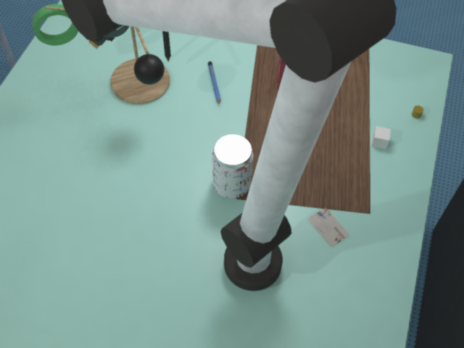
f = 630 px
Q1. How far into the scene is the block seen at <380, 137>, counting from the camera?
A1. About 4.9ft.

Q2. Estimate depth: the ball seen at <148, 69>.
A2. About 4.5ft.

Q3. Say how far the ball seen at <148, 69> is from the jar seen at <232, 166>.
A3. About 0.9ft.

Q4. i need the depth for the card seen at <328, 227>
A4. About 4.6ft.

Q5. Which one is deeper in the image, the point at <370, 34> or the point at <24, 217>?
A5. The point at <24, 217>.

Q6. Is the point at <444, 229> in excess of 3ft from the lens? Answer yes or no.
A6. Yes.

